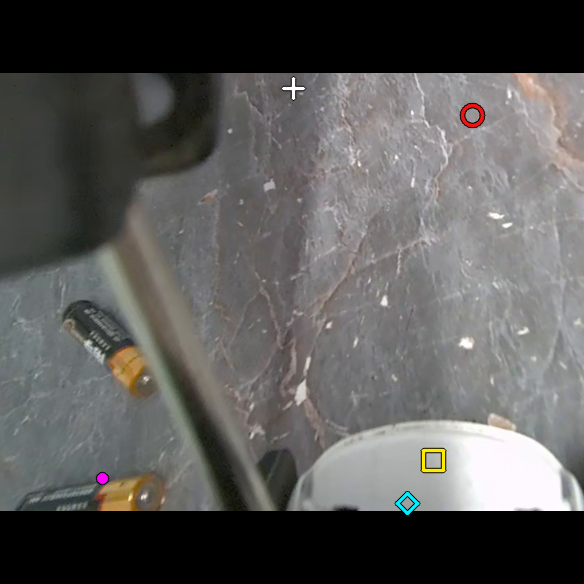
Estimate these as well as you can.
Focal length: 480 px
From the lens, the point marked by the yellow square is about 91 mm away.
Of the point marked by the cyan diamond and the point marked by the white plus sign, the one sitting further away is the point marked by the white plus sign.
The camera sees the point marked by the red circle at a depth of 126 mm.
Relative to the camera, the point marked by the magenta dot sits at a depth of 171 mm.
